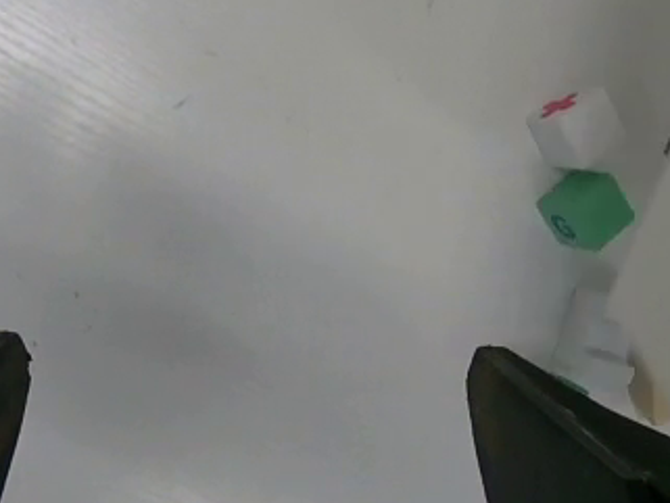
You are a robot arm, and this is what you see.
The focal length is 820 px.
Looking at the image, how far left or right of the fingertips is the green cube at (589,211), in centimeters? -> Should be 15.9 centimeters to the right.
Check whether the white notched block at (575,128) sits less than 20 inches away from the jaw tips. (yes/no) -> Yes
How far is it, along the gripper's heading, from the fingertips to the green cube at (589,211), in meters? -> Around 0.197 meters forward.
